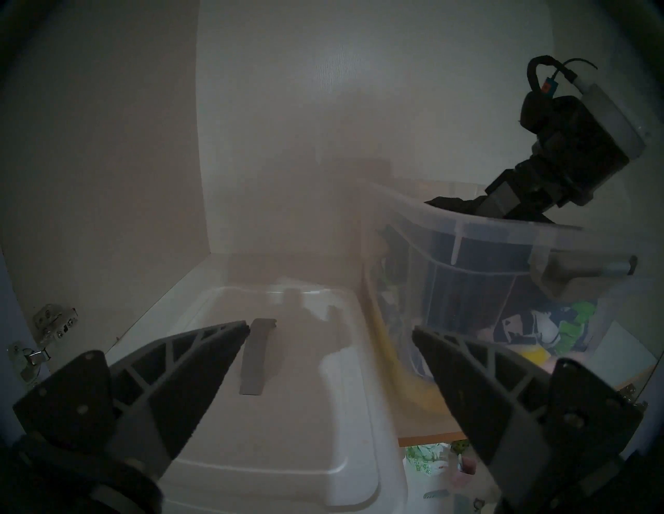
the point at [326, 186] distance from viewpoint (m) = 0.643
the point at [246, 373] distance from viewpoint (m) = 0.271
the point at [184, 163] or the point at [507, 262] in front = point at [507, 262]
